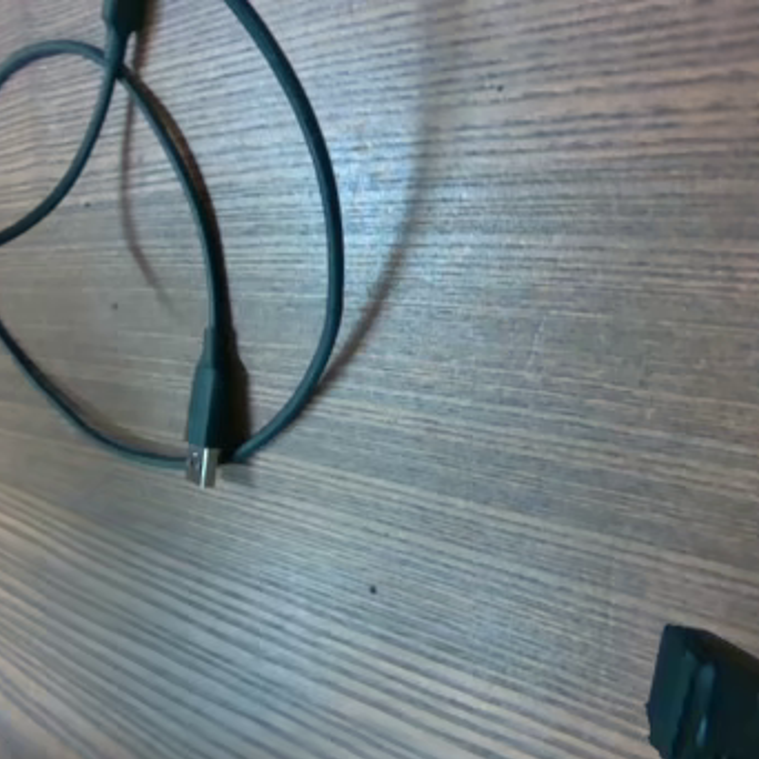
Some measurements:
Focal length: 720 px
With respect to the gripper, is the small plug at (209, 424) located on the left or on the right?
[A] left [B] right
[A]
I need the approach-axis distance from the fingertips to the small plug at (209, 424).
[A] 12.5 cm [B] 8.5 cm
[A]
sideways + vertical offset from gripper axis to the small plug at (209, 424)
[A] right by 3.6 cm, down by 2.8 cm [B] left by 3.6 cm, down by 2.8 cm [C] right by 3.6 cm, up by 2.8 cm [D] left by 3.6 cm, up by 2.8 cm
[B]
